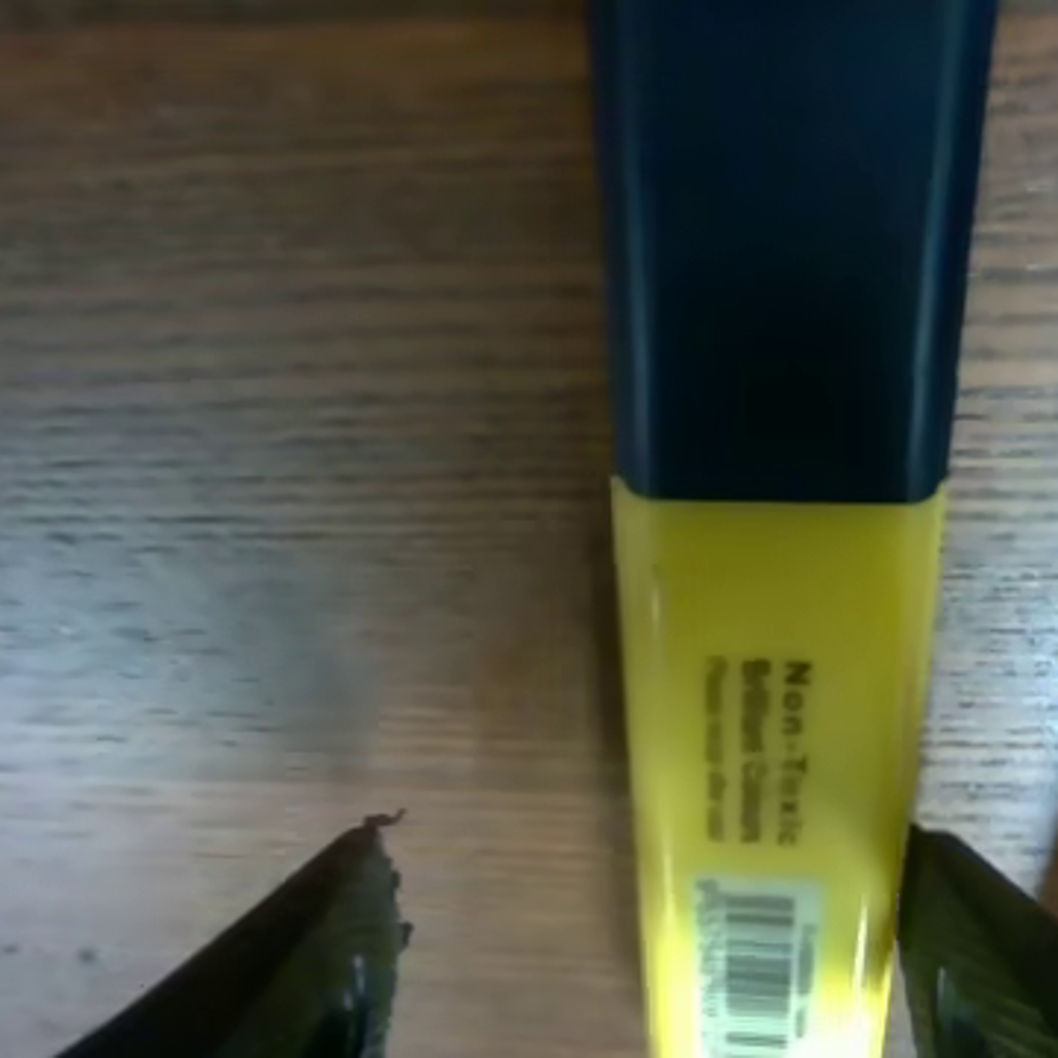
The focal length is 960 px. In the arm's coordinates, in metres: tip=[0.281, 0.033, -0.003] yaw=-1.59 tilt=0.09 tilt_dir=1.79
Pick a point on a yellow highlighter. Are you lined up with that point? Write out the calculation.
Yellow highlighter: pixel (789, 113)
Spot straight below the gripper: (650, 875)
Gap right in the picture ≈ 0.009 m
Gap up in the picture ≈ 0.070 m
Picture right, in the arm's axes = (cos(yaw), sin(yaw)) = (cos(-1.59), sin(-1.59)) = (-0.019, -1.000)
Picture up, in the arm's axes = (-sin(yaw), cos(yaw)) = (1.000, -0.019)
Move = gap right * picture right + gap up * picture up = 0.009 * (-0.019, -1.000) + 0.070 * (1.000, -0.019) = (0.070, -0.010) m
Goal = tip + move = (0.281, 0.033) + (0.070, -0.010) = (0.351, 0.023) m
Length of the move = sqrt(0.070^2 + (-0.010)^2) = 0.071 m
Lined up (within 0.02 m)? 0.071 >= 0.02, so no
